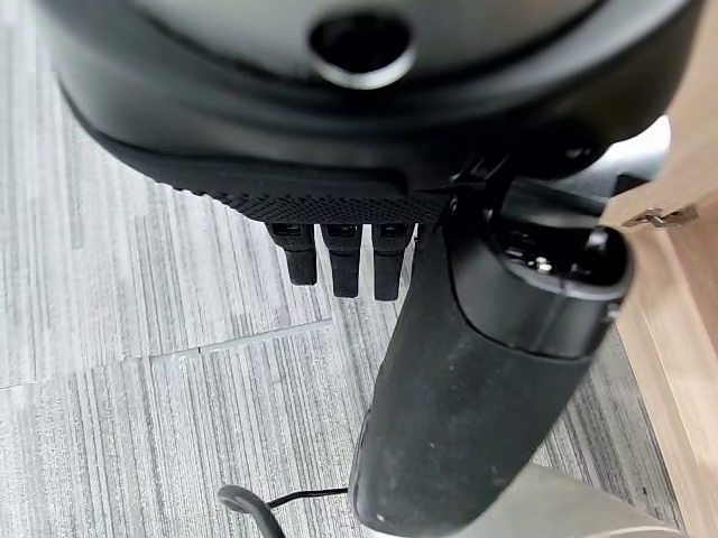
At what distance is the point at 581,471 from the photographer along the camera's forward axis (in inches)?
23.50

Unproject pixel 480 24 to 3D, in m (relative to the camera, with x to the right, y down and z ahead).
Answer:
(0.013, -0.032, 0.042)

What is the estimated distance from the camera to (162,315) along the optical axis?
1.938 ft

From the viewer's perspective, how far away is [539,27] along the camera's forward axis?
4.2 cm

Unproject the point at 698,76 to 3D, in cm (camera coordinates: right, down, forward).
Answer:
(27.0, -17.2, 27.8)

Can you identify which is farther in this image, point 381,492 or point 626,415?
point 626,415

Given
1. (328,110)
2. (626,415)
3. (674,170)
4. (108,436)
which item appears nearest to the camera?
(328,110)

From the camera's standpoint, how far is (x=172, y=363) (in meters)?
0.58

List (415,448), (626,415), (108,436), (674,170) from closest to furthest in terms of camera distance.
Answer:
(415,448) < (674,170) < (108,436) < (626,415)

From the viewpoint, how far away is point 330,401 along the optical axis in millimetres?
586

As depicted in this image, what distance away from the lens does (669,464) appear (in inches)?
22.99

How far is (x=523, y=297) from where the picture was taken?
0.05m

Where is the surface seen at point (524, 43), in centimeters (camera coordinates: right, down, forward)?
(1.9, -3.0, 4.3)

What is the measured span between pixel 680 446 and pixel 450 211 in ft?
2.51

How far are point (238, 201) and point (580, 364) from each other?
7.7 centimetres

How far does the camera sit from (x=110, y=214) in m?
0.62

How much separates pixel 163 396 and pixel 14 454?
240mm

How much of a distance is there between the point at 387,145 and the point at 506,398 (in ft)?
0.16

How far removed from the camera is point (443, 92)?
0.155ft

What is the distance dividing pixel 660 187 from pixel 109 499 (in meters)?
0.91

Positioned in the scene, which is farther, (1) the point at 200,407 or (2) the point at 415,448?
(1) the point at 200,407

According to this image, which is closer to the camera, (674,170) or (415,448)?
(415,448)

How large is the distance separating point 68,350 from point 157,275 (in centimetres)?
18.2
